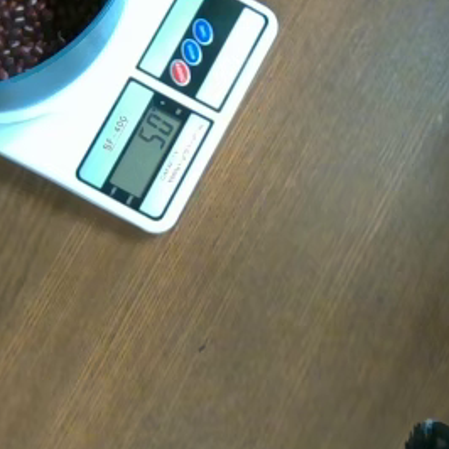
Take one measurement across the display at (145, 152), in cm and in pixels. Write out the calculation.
Actual size ≈ 5.0 cm
Edges: (125, 189), (166, 114)
Apparent size = √((166 - 125)² + (189 - 114)²) = 85 px
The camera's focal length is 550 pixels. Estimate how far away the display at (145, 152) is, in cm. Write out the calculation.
Depth = focal length × actual size / apparent size = 550 × 5.0 / 85 = 32.4 cm
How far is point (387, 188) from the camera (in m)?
0.324
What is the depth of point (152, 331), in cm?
31.7
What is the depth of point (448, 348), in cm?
30.8
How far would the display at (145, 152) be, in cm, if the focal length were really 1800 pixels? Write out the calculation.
Depth = focal length × actual size / apparent size = 1800 × 5.0 / 85 = 105.9 cm
